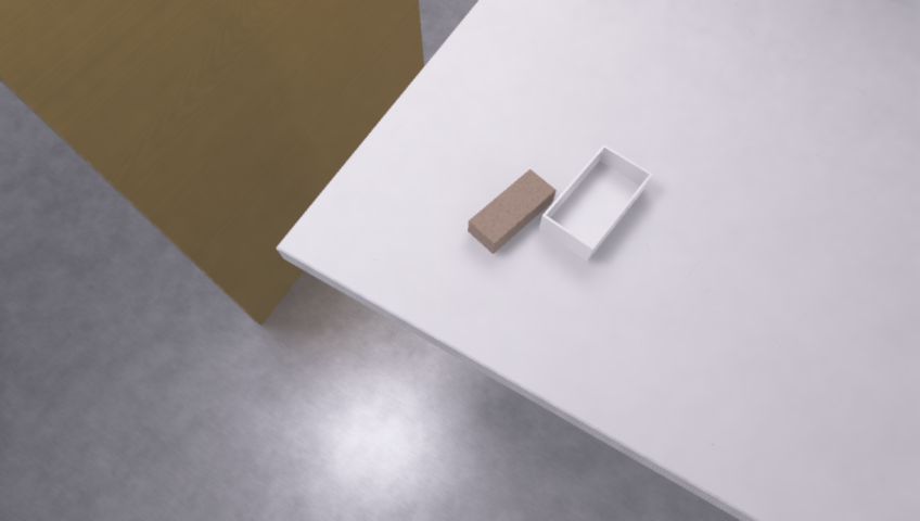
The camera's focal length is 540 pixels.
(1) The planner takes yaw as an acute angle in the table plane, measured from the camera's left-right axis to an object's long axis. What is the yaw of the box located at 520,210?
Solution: 44 degrees
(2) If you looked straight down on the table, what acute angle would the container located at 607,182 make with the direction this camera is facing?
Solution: 40 degrees
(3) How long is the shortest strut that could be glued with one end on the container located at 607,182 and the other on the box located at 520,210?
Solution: 0.8 centimetres
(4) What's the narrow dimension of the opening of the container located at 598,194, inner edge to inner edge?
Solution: 5.7 centimetres
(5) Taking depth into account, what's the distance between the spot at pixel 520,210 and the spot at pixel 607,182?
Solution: 11.4 centimetres
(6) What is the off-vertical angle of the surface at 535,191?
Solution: 90 degrees
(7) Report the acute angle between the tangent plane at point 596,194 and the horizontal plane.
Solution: 0 degrees
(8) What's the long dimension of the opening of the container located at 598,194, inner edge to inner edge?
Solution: 11.1 centimetres
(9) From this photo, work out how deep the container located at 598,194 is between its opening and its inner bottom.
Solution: 2.5 centimetres
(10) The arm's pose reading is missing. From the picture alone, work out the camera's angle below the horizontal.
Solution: 64 degrees
